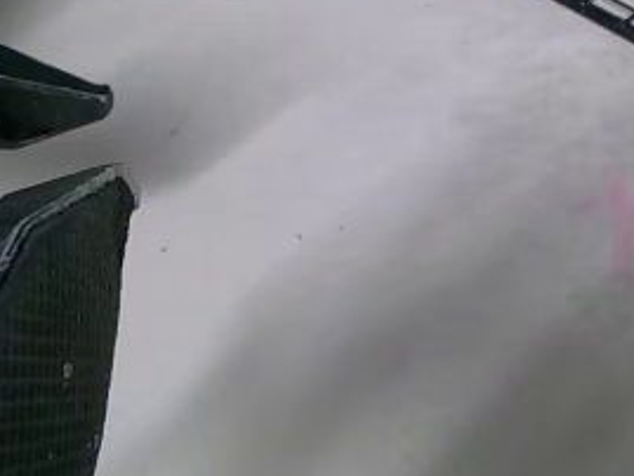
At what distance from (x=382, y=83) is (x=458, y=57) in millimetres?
20

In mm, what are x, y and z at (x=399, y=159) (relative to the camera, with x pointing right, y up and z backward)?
(19, 18, -209)

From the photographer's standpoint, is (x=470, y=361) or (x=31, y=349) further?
(x=470, y=361)

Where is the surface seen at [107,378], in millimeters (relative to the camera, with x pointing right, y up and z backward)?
(-21, -14, -95)

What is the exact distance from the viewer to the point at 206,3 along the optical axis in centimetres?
25.6

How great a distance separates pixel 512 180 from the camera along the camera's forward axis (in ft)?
0.65

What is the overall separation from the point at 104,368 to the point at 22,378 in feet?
0.07

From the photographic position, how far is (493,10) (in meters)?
0.23

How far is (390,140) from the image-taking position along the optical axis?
0.700ft

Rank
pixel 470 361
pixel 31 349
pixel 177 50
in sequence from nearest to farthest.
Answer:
pixel 31 349 < pixel 470 361 < pixel 177 50

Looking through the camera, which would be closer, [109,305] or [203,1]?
[109,305]

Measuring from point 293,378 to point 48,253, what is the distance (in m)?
0.10

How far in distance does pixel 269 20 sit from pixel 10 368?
18.7cm

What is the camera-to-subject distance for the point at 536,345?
0.567 ft

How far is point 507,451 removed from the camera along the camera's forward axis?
0.16 metres

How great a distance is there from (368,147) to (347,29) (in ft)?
0.14

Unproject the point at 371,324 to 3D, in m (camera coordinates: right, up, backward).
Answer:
(0.011, -0.017, -0.184)

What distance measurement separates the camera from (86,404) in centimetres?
9.0

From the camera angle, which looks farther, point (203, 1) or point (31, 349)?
point (203, 1)

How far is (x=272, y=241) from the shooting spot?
202mm

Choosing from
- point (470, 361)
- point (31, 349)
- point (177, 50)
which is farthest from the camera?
point (177, 50)

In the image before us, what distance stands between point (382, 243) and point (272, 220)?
2.6 cm

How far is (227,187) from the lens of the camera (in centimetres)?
21.5
